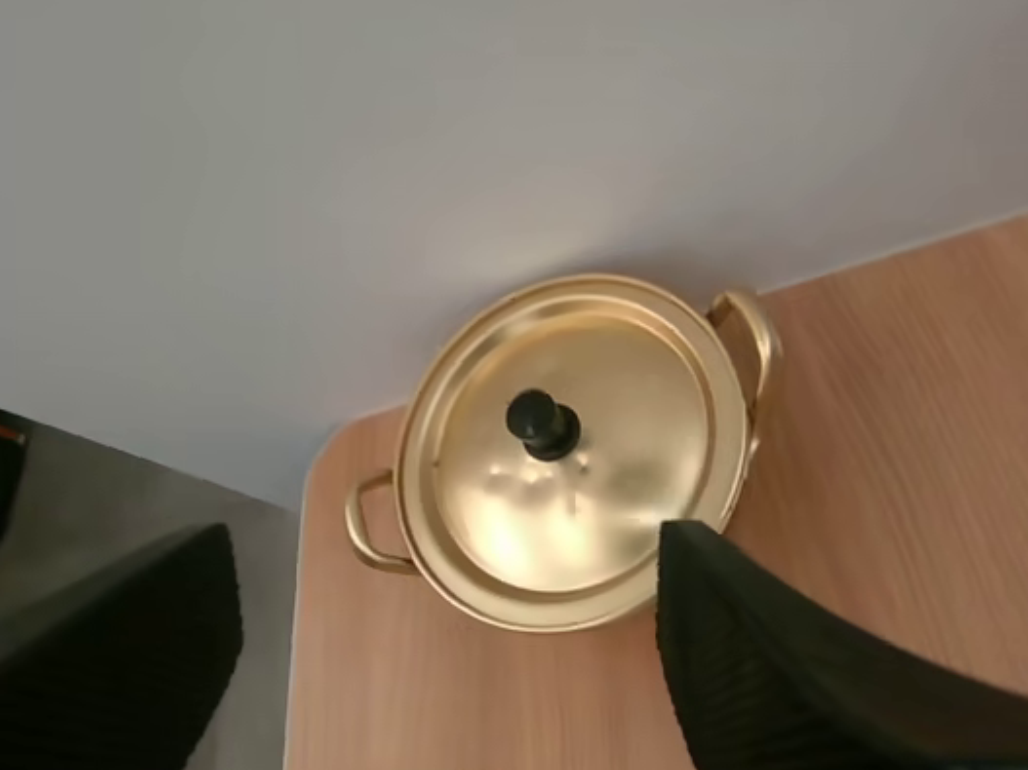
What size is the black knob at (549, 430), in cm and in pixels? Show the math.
True span ≈ 3.4 cm
Endpoints: (516, 397), (570, 451)
Apparent span = √((570 - 516)² + (451 - 397)²) = 76 px
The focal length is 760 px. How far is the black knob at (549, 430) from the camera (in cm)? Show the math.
Depth = focal length · true span / apparent span = 760 · 3.4 / 76 = 34.0 cm
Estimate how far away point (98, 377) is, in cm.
43.1
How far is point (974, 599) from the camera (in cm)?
31.1
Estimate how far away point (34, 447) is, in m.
2.114
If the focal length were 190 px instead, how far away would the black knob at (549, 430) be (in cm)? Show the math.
Depth = focal length · true span / apparent span = 190 · 3.4 / 76 = 8.5 cm
